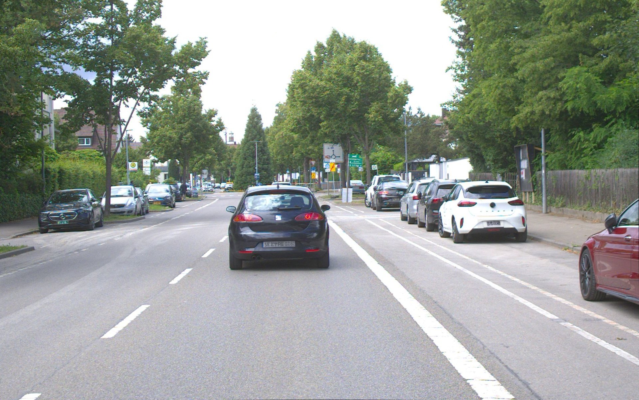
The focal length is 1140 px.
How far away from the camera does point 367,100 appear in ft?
214

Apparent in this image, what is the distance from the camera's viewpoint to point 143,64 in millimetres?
47993

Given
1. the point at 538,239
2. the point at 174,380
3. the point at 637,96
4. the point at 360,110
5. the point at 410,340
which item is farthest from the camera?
the point at 360,110

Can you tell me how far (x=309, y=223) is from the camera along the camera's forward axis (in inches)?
735

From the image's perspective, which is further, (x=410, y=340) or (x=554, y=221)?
(x=554, y=221)

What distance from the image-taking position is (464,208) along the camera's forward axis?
26896 millimetres

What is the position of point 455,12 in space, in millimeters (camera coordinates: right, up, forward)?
(7057, 9343, 58417)

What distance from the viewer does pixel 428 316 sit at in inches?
507

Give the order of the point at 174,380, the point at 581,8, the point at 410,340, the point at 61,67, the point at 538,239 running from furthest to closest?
the point at 61,67 → the point at 581,8 → the point at 538,239 → the point at 410,340 → the point at 174,380

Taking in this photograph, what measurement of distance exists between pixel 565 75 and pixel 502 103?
21.4 feet

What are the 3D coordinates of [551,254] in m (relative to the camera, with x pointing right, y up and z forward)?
(4.72, -1.17, 23.00)

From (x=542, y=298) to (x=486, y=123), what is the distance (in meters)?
34.2

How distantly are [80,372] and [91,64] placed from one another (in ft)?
142

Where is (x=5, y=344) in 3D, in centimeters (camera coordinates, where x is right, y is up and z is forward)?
(-305, -144, 1114)

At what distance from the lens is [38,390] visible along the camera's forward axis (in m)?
8.56

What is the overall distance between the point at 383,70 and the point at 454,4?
24.7 ft

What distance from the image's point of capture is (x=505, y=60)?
44758 mm

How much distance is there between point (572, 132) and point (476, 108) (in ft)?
42.0

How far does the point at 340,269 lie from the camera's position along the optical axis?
1956cm

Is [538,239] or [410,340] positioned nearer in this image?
[410,340]

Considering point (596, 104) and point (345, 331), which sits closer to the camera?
point (345, 331)

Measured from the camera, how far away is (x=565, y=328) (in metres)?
11.9

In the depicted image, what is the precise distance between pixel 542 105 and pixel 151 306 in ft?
76.4
